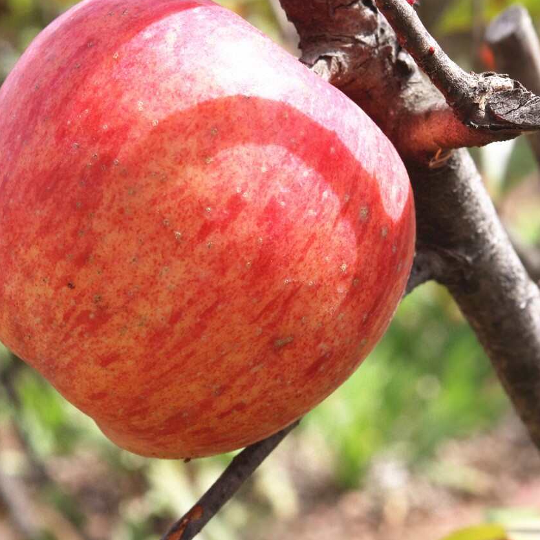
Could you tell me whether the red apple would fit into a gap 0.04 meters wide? No
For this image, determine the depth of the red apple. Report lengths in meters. Around 0.235 meters
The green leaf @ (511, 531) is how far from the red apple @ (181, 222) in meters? Around 0.156 meters
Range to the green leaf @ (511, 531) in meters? Around 0.344 meters
